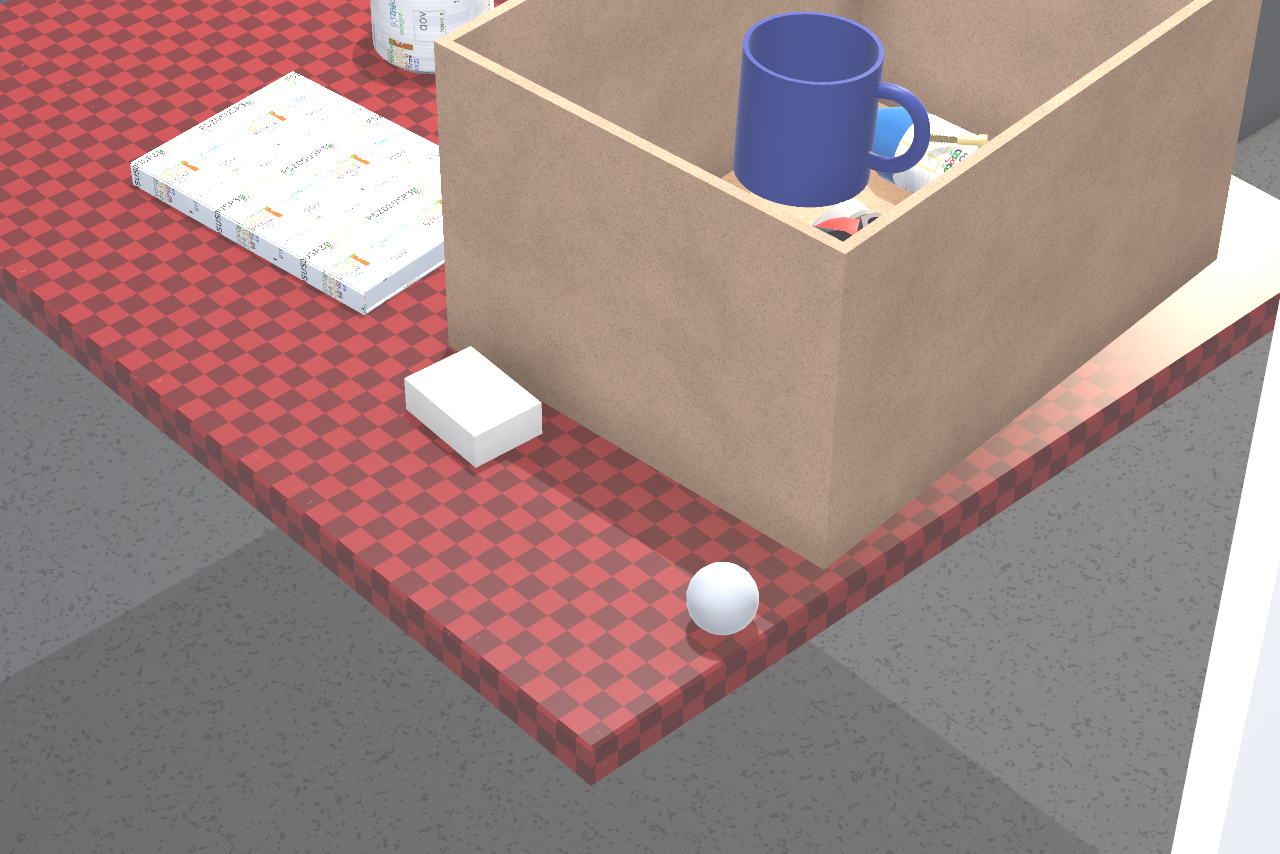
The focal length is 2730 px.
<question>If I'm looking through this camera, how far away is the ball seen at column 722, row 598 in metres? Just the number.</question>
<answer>1.47</answer>
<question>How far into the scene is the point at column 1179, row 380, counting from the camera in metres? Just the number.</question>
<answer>1.70</answer>
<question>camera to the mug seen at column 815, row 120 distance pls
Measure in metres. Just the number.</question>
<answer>1.60</answer>
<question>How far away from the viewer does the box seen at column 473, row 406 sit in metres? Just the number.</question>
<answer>1.61</answer>
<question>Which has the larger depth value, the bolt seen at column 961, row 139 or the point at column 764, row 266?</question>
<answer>bolt seen at column 961, row 139</answer>
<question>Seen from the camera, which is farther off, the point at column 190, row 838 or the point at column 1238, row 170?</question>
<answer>point at column 1238, row 170</answer>
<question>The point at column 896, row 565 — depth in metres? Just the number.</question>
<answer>1.56</answer>
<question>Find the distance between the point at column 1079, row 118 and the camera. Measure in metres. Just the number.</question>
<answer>1.53</answer>
